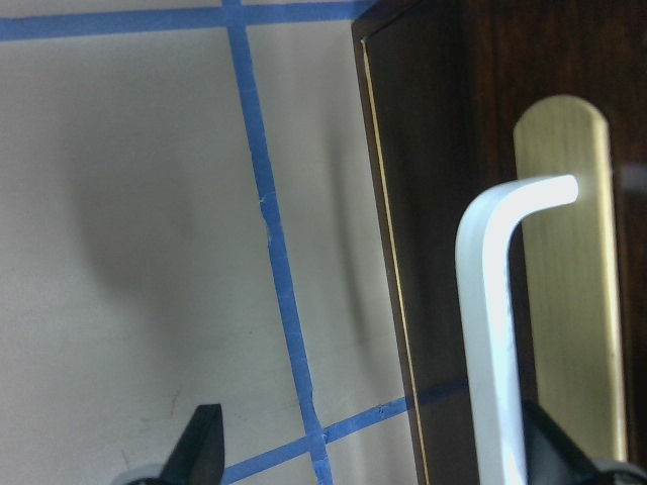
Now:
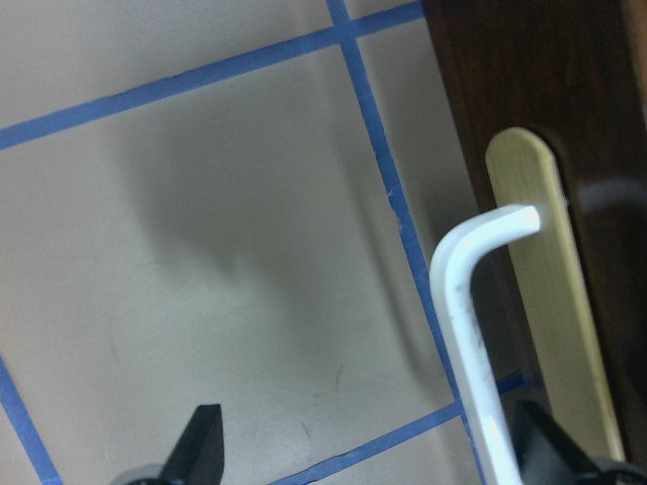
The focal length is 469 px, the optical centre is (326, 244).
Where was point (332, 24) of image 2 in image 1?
[220, 5]
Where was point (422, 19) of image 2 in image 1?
[320, 22]
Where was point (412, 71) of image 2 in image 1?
[303, 74]
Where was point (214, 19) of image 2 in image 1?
out of view
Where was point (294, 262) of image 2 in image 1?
[139, 261]
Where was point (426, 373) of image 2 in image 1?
[277, 402]
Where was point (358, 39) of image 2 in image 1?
[248, 27]
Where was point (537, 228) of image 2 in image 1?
moved
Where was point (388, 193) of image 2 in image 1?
[261, 199]
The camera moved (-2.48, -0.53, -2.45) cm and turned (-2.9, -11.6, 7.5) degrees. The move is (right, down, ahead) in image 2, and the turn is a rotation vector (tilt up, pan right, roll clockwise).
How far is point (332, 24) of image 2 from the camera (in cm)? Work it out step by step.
In image 1: (220, 5)
Lens distortion: small
With the camera's turn undone = (220, 5) rotated by (2.9, 11.6, -7.5) degrees = (284, -8)
Parallax in x = 284 - 332 = -48 px
Pixels from centre = 284 - 326 = -42 px
Depth = (focal length * move right - pixels from centre * move ahead) / parallax = (469 * (-2.48) - (-42) * (-2.45)) / (-48) = (-1163.12 - 102.9) / (-48) = -1266.02 / (-48) = 26.4 cm
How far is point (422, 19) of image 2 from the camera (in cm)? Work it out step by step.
In image 1: (320, 22)
Lens distortion: small
With the camera's turn undone = (320, 22) rotated by (2.9, 11.6, -7.5) degrees = (385, -14)
Parallax in x = 385 - 422 = -37 px
Pixels from centre = 385 - 326 = 59 px
Depth = (focal length * move right - pixels from centre * move ahead) / parallax = (469 * (-2.48) - 59 * (-2.45)) / (-37) = (-1163.12 - (-144.55)) / (-37) = -1018.57 / (-37) = 27.5 cm
